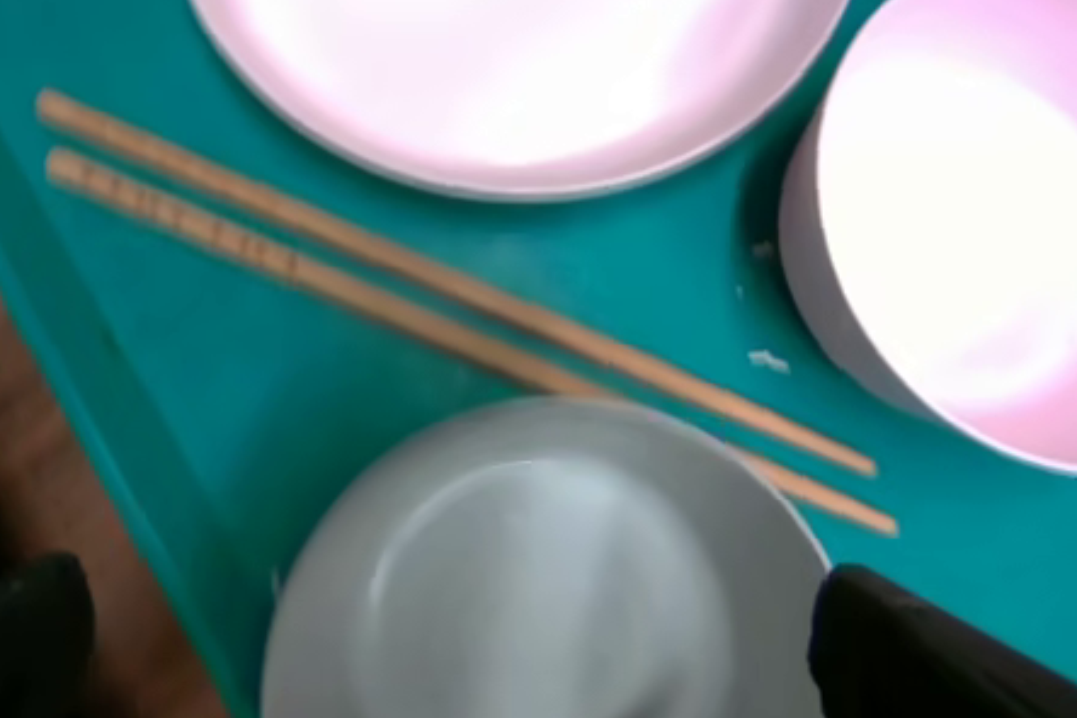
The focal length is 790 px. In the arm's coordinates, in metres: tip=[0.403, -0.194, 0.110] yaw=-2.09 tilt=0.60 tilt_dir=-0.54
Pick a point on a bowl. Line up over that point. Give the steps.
Bowl: at (1005, 231)
Where the gripper would land: (447, 511)
Offset right in the picture ~ 0.149 m
Offset up in the picture ~ 0.075 m
Picture right, in the arm's axes = (cos(yaw), sin(yaw)) = (cos(-2.09), sin(-2.09)) = (-0.496, -0.868)
Picture up, in the arm's axes = (-sin(yaw), cos(yaw)) = (0.868, -0.496)
Move = offset right * picture right + offset up * picture up = 0.149 * (-0.496, -0.868) + 0.075 * (0.868, -0.496) = (-0.009, -0.167) m
New position = tip + move = (0.403, -0.194) + (-0.009, -0.167) = (0.394, -0.361) m
Distance to move = sqrt((-0.009)**2 + (-0.167)**2) = 0.167 m
Lined up already (within 0.02 m)? 0.167 >= 0.02, so no
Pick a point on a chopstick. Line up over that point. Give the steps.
Chopstick: at (69, 117)
Where the gripper would land: (447, 511)
Offset right in the picture ~ -0.102 m
Offset up in the picture ~ 0.103 m
Picture right, in the arm's axes = (cos(yaw), sin(yaw)) = (cos(-2.09), sin(-2.09)) = (-0.496, -0.868)
Picture up, in the arm's axes = (-sin(yaw), cos(yaw)) = (0.868, -0.496)
Move = offset right * picture right + offset up * picture up = -0.102 * (-0.496, -0.868) + 0.103 * (0.868, -0.496) = (0.140, 0.037) m
New position = tip + move = (0.403, -0.194) + (0.140, 0.037) = (0.543, -0.157) m
Distance to move = sqrt(0.140**2 + 0.037**2) = 0.145 m
Lined up already (within 0.02 m)? 0.145 >= 0.02, so no
